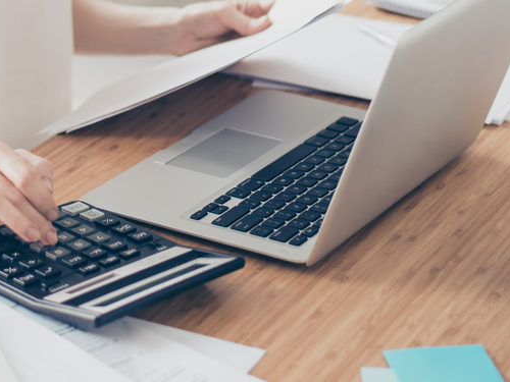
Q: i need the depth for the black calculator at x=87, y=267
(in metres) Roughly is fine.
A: ~0.67 metres.
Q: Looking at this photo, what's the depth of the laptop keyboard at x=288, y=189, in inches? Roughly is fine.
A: ~31 inches.
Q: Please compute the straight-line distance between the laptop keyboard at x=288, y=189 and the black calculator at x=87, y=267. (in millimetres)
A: ~199 millimetres.
